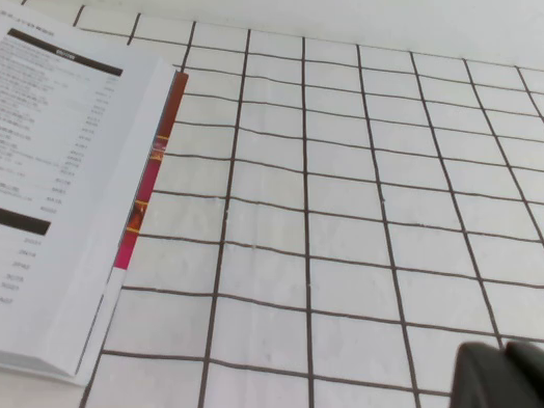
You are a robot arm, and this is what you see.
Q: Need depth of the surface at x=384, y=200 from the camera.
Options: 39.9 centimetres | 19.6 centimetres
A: 39.9 centimetres
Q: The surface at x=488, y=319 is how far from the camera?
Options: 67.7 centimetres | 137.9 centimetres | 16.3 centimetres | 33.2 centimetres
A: 33.2 centimetres
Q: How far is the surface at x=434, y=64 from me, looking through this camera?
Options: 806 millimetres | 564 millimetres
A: 564 millimetres
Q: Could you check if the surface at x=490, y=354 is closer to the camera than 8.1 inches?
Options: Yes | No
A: Yes
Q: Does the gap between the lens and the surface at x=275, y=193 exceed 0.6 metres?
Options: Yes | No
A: No
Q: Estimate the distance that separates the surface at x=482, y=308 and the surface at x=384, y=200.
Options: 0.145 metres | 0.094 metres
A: 0.094 metres
